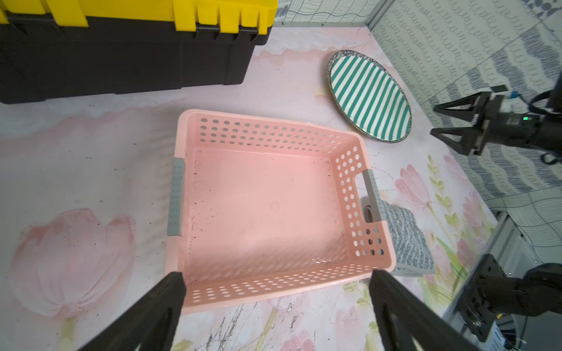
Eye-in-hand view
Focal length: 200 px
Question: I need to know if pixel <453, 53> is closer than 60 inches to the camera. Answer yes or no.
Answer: Yes

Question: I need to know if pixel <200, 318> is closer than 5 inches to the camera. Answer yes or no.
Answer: No

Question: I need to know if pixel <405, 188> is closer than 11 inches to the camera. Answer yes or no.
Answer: No

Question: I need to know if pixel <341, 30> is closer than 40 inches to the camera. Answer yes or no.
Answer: Yes

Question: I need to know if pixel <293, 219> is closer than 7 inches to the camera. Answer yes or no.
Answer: No

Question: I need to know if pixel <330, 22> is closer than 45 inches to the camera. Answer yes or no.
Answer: Yes

